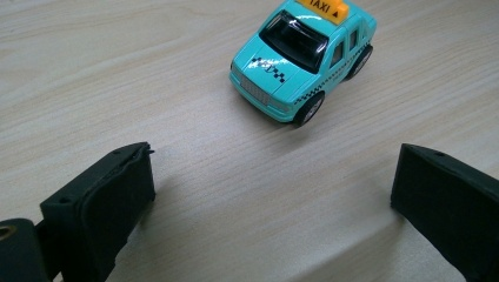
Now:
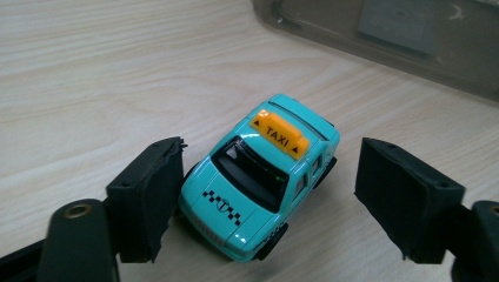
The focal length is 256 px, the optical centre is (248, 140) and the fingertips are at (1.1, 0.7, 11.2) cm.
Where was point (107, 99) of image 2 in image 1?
[170, 6]
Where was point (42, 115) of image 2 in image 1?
[120, 20]
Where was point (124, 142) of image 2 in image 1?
[188, 36]
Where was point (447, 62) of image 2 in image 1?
out of view
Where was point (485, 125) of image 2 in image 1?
out of view
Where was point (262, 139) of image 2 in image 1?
[306, 10]
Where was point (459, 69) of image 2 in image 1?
out of view
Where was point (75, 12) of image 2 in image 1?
out of view
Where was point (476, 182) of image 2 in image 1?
out of view
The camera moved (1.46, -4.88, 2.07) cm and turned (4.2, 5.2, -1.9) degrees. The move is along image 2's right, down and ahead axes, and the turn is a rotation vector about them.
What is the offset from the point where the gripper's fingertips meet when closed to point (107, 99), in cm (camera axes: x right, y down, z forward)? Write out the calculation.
Same point in image 1: (170, 6)
Lens distortion: small
With the camera's turn undone = (170, 6) rotated by (-4.2, -5.2, 1.9) degrees = (151, 23)
Disparity in y = 23 − 99 = -76 px
Pixels from centre = 23 − 140 = -117 px
Depth = (focal length × move down − pixels from centre × move ahead) ÷ disparity = (256 × (-4.88) − (-117) × 2.07) ÷ (-76) = (-1249.28 − (-242.19)) ÷ (-76) = -1007.09 ÷ (-76) = 13.3 cm
Right of the camera = (x − centre x) × depth ÷ focal length = (107 − 248) × 13.3 ÷ 256 = -7.3 cm
Down from the camera = (y − centre y) × depth ÷ focal length = (99 − 140) × 13.3 ÷ 256 = -2.1 cm
Offset = (right, down, depth) − fingertips = (-7.3, -2.1, 13.3) − (1.1, 0.7, 11.2) = (-8.4, -2.8, 2.1) cm
Is that point where the fingertips would close? no
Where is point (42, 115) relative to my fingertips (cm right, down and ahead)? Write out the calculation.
Same point in image 1: (120, 20)
Lens distortion: small
With the camera's turn undone = (120, 20) rotated by (-4.2, -5.2, 1.9) degrees = (98, 32)
Disparity in y = 32 − 115 = -83 px
Pixels from centre = 32 − 140 = -108 px
Depth = (focal length × move down − pixels from centre × move ahead) ÷ disparity = (256 × (-4.88) − (-108) × 2.07) ÷ (-83) = (-1249.28 − (-223.56)) ÷ (-83) = -1025.72 ÷ (-83) = 12.4 cm
Right of the camera = (x − centre x) × depth ÷ focal length = (42 − 248) × 12.4 ÷ 256 = -10.0 cm
Down from the camera = (y − centre y) × depth ÷ focal length = (115 − 140) × 12.4 ÷ 256 = -1.2 cm
Offset = (right, down, depth) − fingertips = (-10.0, -1.2, 12.4) − (1.1, 0.7, 11.2) = (-11.1, -1.9, 1.2) cm
Is that point where the fingertips would close? no
